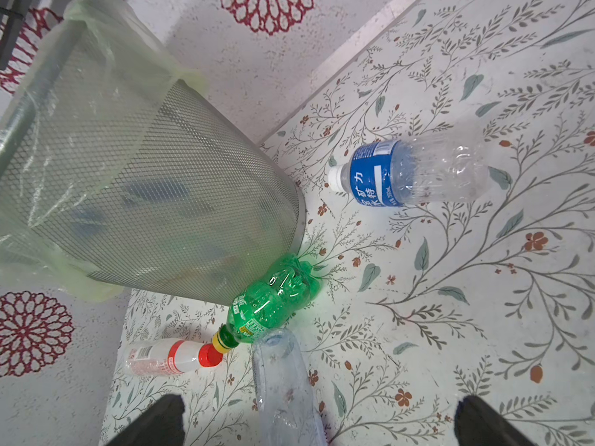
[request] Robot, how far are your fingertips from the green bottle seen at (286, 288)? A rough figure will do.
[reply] It's 24cm.
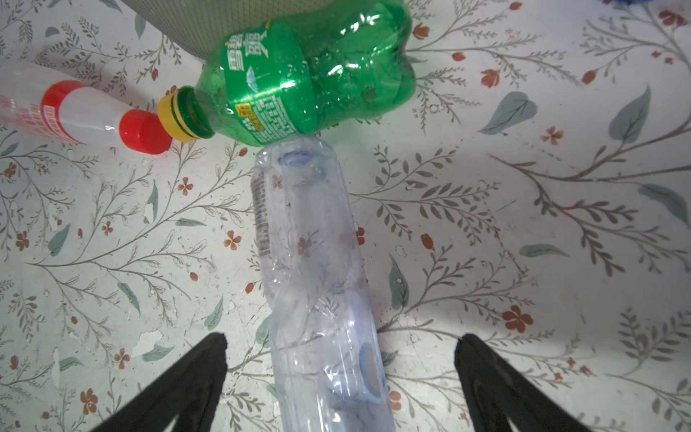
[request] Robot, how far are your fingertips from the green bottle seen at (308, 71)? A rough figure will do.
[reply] It's 12cm.
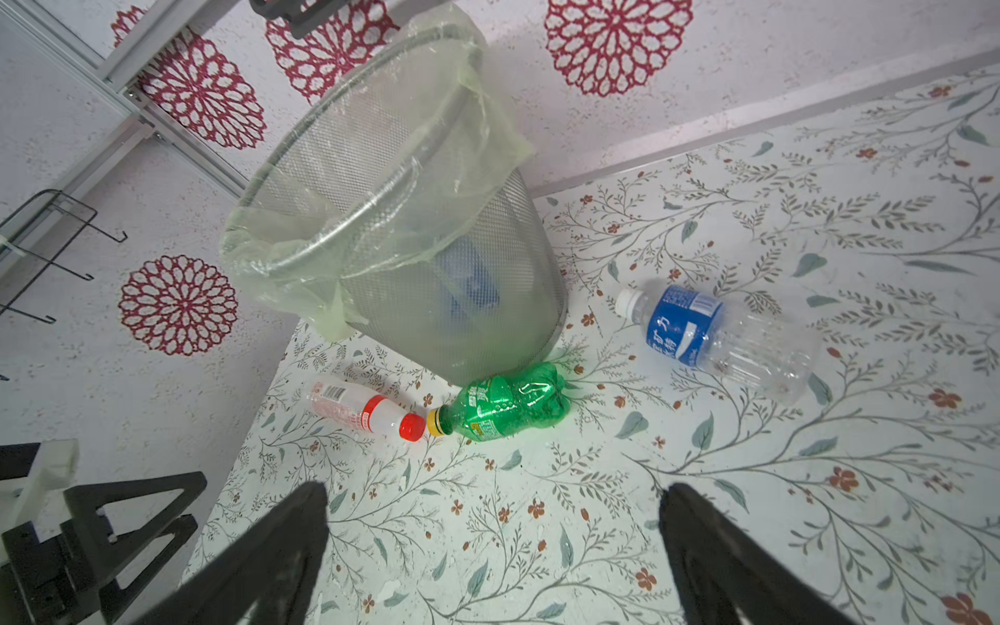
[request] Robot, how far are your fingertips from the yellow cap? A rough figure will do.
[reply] It's 33cm.
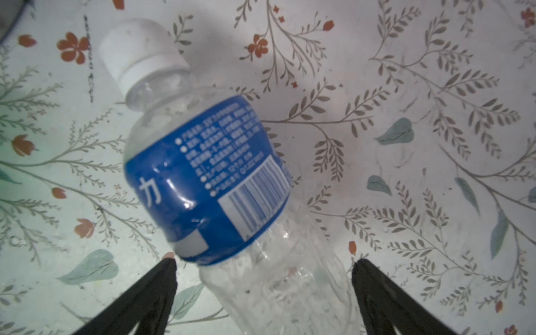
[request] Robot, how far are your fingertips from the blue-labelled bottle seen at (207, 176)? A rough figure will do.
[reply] It's 6cm.
